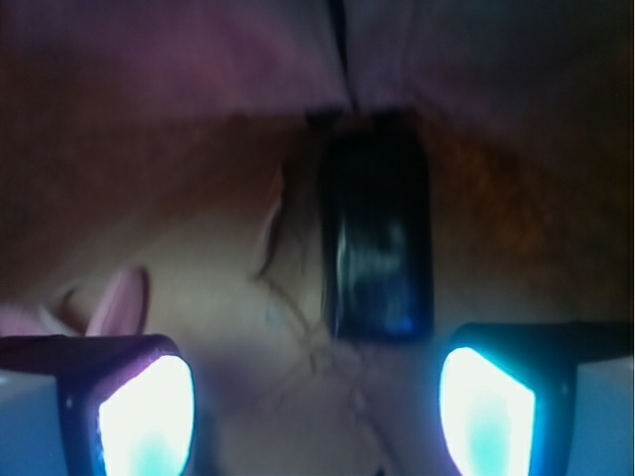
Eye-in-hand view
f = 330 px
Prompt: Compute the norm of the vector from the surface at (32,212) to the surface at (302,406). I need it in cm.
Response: Around 10.9 centimetres, point to point.

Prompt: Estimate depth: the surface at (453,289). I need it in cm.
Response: Estimated at 10.8 centimetres.

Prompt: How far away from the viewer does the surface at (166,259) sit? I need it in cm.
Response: I'd estimate 11.2 centimetres.

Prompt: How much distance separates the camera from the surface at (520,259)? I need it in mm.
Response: Depth: 100 millimetres.

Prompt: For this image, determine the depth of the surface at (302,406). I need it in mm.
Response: 104 millimetres or so.

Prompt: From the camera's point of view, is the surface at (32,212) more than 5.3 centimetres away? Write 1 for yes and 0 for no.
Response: 1

